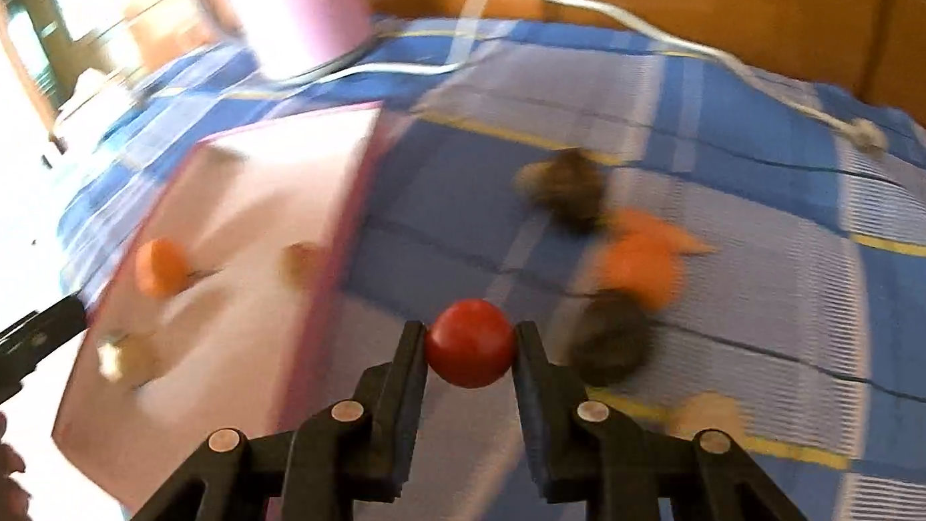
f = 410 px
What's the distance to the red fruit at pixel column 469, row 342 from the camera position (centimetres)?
10.0 cm from the camera.
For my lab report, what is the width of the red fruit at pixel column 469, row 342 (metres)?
0.023 m, roughly.
